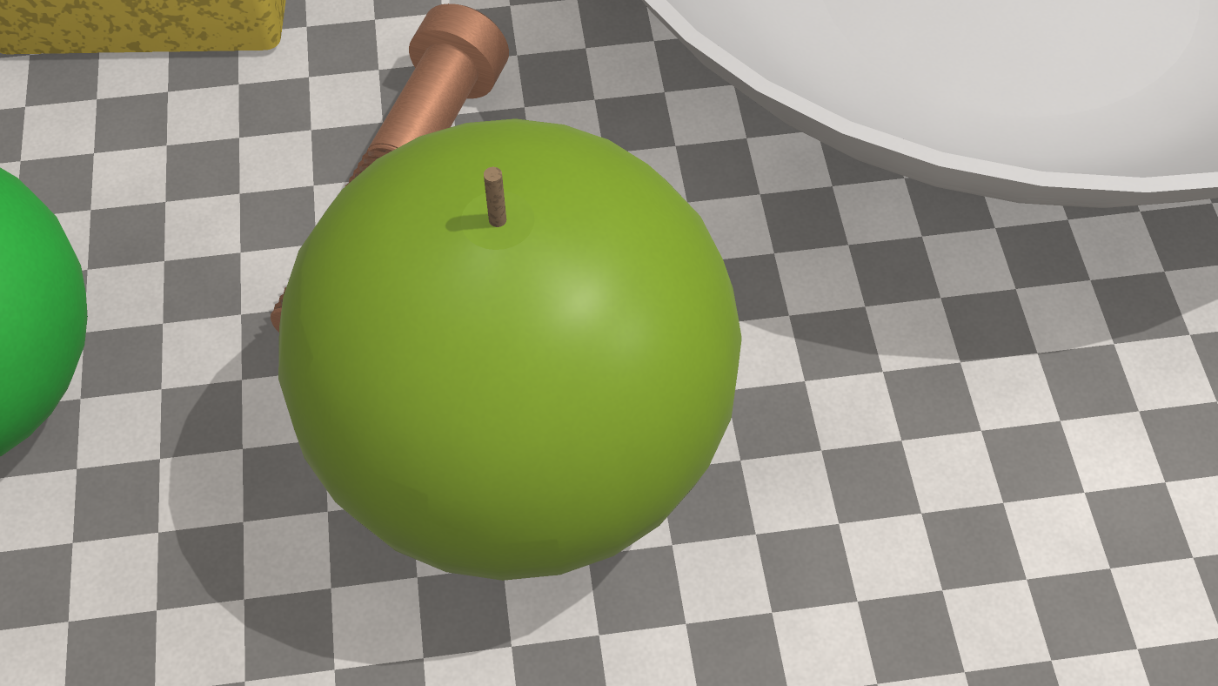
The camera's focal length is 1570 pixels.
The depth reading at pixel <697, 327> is 23 cm.
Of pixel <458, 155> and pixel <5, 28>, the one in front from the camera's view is pixel <458, 155>.
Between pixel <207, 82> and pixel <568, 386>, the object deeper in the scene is pixel <207, 82>.
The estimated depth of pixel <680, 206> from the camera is 24 cm.
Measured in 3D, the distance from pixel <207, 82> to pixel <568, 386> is 15 cm.
